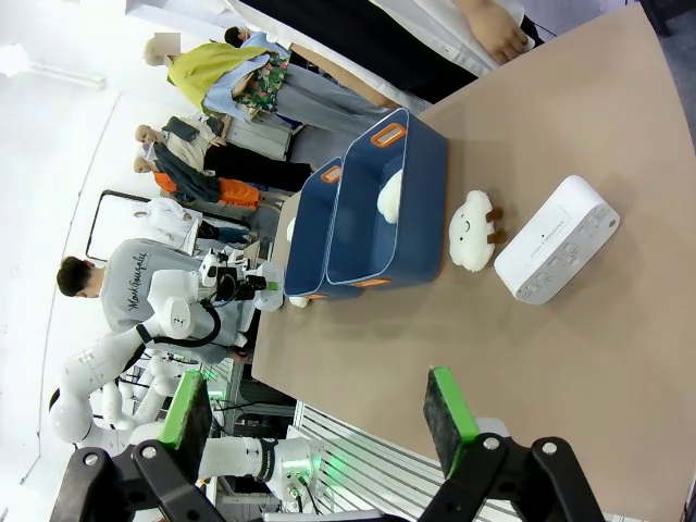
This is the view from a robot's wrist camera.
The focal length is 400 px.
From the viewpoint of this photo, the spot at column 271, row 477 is 35.0 inches away.
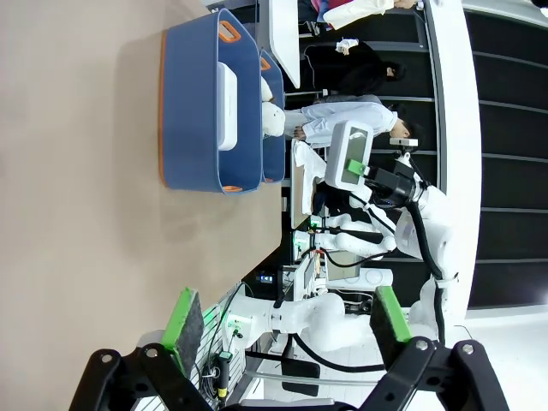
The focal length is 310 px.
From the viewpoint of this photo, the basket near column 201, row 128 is 15.2 inches away.
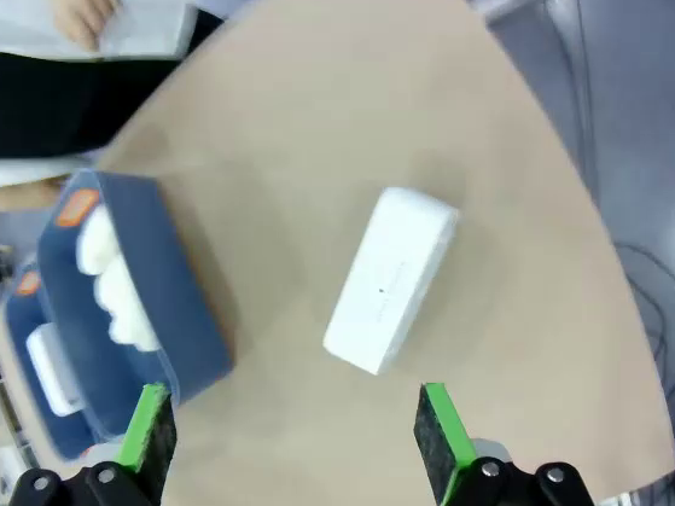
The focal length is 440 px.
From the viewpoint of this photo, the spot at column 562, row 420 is 13.0 inches away.
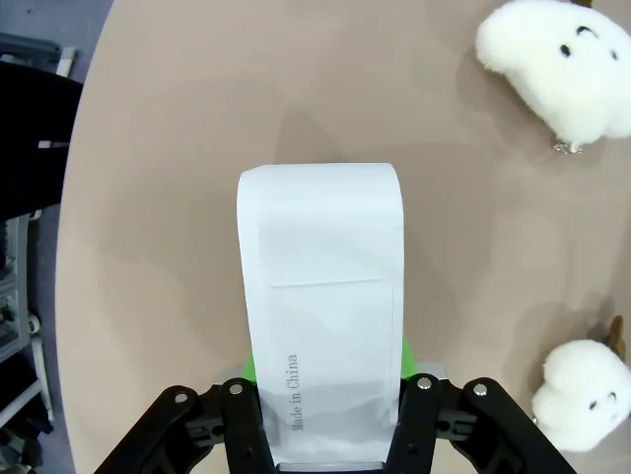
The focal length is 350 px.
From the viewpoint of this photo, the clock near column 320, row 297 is 4.0 inches away.
